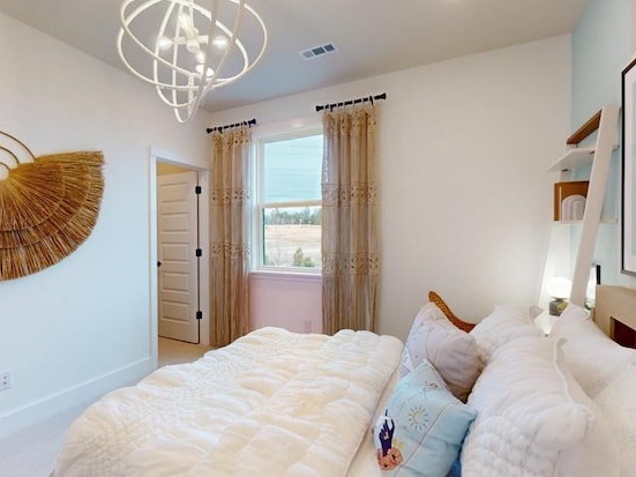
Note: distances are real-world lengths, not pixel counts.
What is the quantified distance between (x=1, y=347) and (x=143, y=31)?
7.88 feet

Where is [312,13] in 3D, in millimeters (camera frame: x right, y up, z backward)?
(-38, 1513, -2195)

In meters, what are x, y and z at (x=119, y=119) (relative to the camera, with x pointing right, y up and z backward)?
(-1.80, 1.08, -3.00)

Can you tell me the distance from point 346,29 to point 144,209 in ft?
8.00

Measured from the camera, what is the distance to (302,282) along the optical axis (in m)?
3.44

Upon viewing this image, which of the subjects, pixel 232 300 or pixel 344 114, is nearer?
pixel 344 114

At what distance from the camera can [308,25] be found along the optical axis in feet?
7.65

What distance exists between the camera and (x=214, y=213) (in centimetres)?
384

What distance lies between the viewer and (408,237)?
2941 millimetres

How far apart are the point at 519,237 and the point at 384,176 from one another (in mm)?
1229

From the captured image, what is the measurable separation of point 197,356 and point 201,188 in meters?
1.92

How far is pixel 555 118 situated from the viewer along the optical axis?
2433mm

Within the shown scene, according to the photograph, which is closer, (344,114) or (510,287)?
(510,287)

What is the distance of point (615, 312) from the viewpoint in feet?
4.26

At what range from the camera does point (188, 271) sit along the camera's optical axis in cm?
408

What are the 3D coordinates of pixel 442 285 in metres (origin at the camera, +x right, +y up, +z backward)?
(1.08, -0.41, -2.81)

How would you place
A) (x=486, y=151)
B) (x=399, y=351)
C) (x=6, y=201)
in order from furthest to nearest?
(x=486, y=151), (x=6, y=201), (x=399, y=351)

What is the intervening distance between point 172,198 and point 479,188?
11.5 feet

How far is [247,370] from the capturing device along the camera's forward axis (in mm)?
1610

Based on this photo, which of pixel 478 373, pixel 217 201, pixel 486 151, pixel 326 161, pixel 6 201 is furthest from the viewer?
pixel 217 201

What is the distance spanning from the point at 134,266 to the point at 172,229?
109cm

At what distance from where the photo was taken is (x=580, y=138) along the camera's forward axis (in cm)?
199
